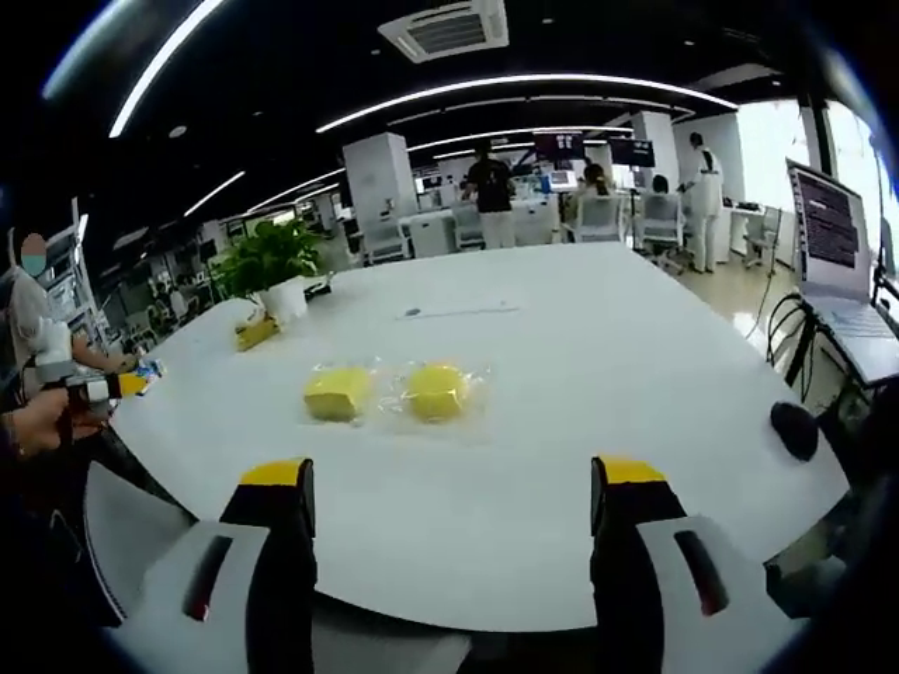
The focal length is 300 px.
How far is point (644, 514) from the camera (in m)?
0.061
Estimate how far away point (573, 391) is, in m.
0.366
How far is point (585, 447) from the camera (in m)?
0.281
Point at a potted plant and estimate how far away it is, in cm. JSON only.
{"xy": [267, 266], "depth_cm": 69.2}
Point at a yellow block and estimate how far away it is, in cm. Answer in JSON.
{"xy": [438, 386], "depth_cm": 37.0}
